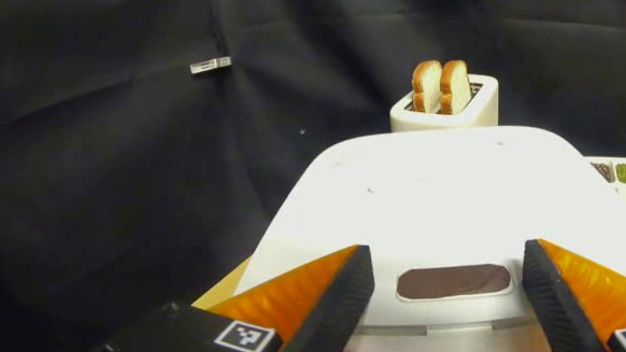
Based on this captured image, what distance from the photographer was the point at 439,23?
545 millimetres

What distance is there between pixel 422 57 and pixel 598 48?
1.124ft

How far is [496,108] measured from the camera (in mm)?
477

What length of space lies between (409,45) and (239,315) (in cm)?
63.8

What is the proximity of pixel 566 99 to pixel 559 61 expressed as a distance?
0.084 metres

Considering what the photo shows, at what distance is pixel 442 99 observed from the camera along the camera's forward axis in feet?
1.401

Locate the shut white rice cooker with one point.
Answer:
(454, 202)

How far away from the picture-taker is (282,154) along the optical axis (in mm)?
886

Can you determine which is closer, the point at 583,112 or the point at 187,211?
the point at 583,112

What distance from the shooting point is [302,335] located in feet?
0.328

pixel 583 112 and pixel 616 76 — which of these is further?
pixel 583 112

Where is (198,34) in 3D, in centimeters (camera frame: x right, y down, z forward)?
(-29.9, -34.4, 73.2)

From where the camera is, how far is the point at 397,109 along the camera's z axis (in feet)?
1.468

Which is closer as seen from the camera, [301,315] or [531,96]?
[301,315]

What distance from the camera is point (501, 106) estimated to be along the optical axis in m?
0.562

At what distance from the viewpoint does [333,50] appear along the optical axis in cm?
70.9

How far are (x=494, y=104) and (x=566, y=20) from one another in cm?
22.5

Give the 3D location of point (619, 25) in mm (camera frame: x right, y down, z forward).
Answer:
(491, -270, 343)
